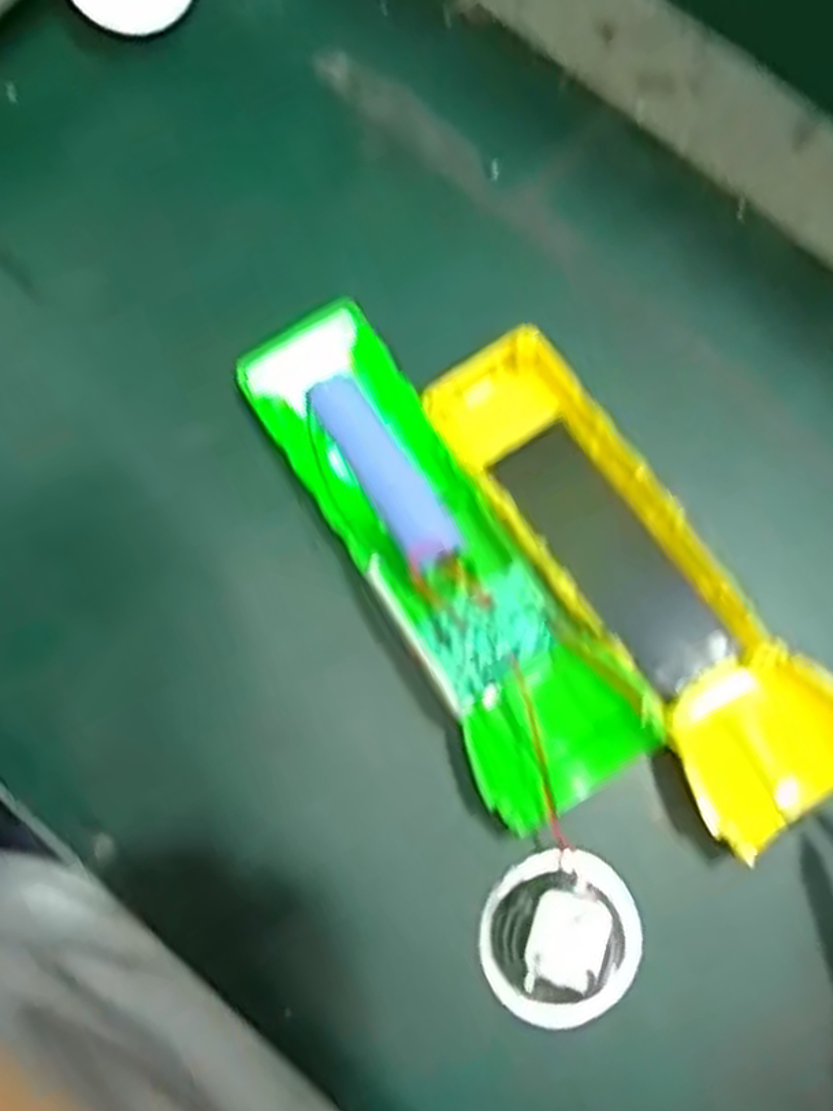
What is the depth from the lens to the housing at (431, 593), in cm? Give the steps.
Edge pixels: (269, 339), (590, 796)
Real span across the view: about 16.8 cm
Span in the image = sqrt((590 - 269)^2 + (796 - 339)^2) = 558 px
Focal length: about 1060 px
Depth = focal length * real span / span in the image = 1060 * 16.8 / 558 = 31.9 cm
